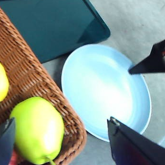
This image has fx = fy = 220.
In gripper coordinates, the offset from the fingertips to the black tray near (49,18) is 1.1 inches to the left, 1.3 inches up and 15.0 inches forward.
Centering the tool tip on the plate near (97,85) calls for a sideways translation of 2.8 inches to the right.
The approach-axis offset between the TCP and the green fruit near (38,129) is 4.6 inches.
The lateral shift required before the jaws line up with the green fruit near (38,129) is 1.2 inches to the left.
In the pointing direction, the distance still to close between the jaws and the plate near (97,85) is 12.1 inches.
